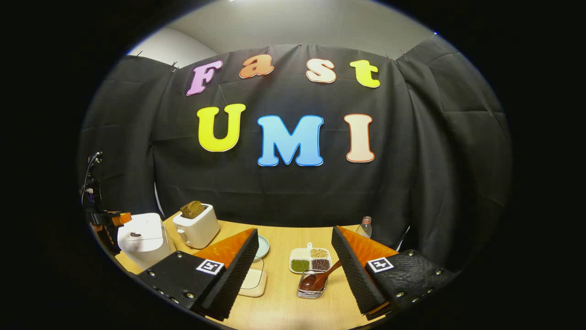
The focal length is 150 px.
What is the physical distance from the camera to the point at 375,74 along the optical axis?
0.731 m

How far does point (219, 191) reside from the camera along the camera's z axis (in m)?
0.802

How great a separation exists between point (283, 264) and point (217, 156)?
713 mm

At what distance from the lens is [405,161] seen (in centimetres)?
70.8

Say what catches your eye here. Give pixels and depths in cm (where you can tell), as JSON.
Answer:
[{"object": "wire chopstick holder", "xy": [311, 295]}, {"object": "toaster", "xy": [197, 227], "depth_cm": 45.2}]

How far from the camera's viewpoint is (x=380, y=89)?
738 millimetres

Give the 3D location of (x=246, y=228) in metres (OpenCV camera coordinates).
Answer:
(-0.247, 0.362, 0.692)

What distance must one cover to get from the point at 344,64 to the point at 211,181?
4.092 ft

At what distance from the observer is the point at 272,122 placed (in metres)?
0.765

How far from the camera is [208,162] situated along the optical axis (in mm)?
777

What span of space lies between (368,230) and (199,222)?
2.094 feet

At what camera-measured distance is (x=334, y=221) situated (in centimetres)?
81.7

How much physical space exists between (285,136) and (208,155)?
0.476 m

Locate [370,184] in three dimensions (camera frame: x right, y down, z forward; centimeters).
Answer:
(44.8, 11.5, 78.5)

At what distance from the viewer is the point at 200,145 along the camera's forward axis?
75.9 cm
